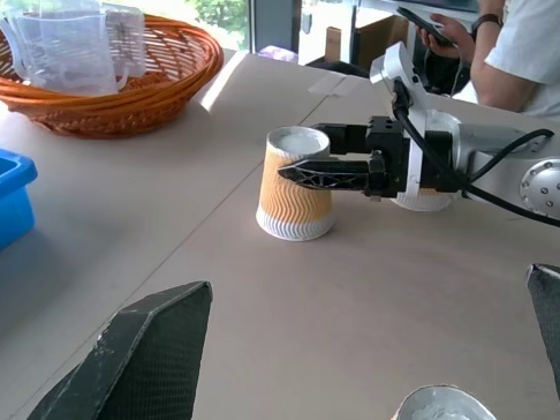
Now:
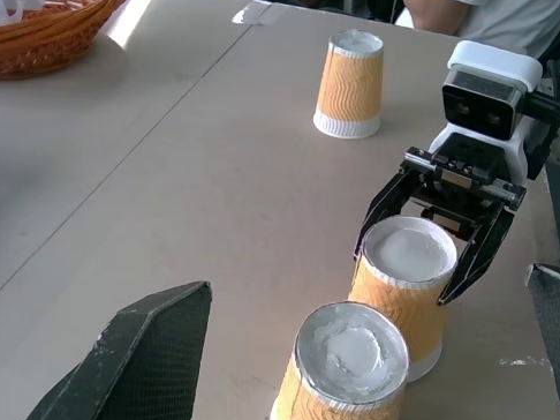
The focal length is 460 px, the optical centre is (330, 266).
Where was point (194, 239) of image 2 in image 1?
[272, 301]
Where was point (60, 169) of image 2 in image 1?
[149, 223]
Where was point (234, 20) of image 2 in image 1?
[311, 90]
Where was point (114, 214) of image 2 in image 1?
[198, 270]
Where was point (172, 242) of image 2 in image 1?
[251, 303]
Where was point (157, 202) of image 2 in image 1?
[238, 261]
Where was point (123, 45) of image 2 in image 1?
[209, 110]
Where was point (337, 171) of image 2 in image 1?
[410, 241]
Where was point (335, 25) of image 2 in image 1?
hidden
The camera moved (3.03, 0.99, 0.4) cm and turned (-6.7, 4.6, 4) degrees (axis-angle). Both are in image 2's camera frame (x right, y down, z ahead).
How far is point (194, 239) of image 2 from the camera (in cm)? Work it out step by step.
Same point in image 1: (272, 301)
Lens distortion: small
Corrected for the turn = (272, 301) rotated by (6.7, -4.6, -4) degrees = (235, 253)
Disparity in x = 235 − 194 = 41 px
Pixels from centre = 235 − 330 = -95 px
Depth = (focal length × move right − pixels from centre × move ahead) ÷ disparity = (460 × 3.03 − (-95) × 0.4) ÷ 41 = (1393.8 − (-38)) ÷ 41 = 1431.8 ÷ 41 = 34.9 cm
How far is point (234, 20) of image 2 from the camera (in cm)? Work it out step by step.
Same point in image 1: (311, 90)
Lens distortion: small
Corrected for the turn = (311, 90) rotated by (6.7, -4.6, -4) degrees = (257, 27)
Disparity in x = 257 − 234 = 23 px
Pixels from centre = 257 − 330 = -73 px
Depth = (focal length × move right − pixels from centre × move ahead) ÷ disparity = (460 × 3.03 − (-73) × 0.4) ÷ 23 = (1393.8 − (-29.2)) ÷ 23 = 1423 ÷ 23 = 61.9 cm
